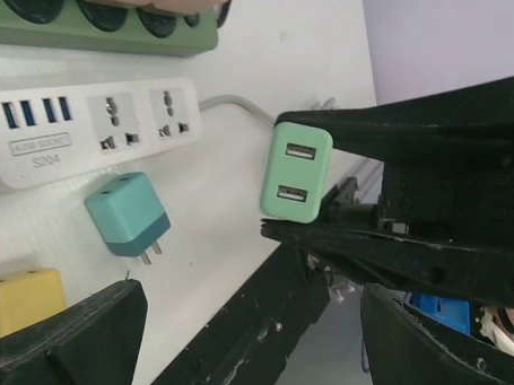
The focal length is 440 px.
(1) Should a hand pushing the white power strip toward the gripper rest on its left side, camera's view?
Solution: yes
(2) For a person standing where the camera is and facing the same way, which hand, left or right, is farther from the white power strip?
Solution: right
